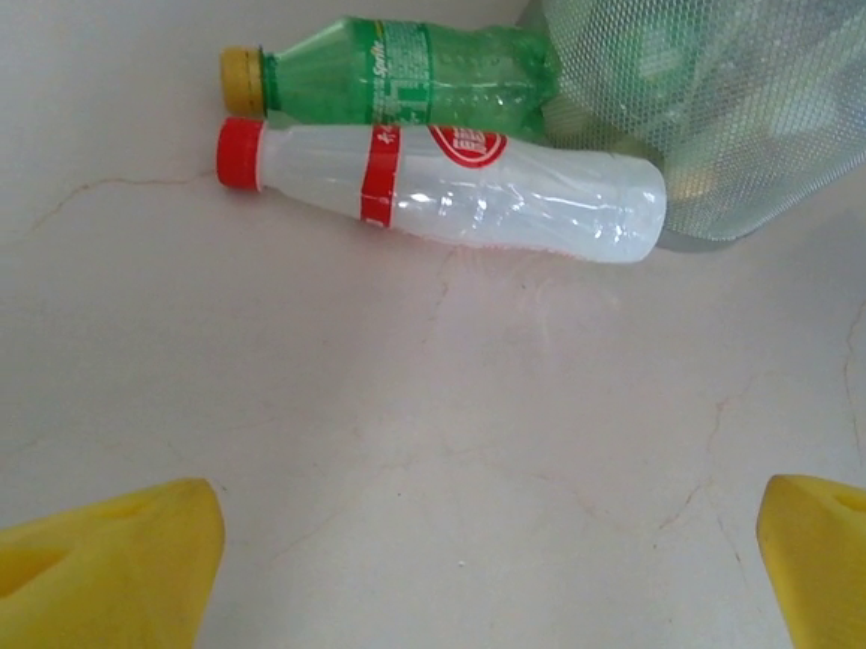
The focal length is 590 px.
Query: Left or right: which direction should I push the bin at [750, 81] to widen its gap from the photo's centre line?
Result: Right.
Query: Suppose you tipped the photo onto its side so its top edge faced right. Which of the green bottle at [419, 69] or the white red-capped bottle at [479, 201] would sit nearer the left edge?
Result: The white red-capped bottle.
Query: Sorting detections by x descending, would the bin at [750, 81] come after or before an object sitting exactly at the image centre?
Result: Before.
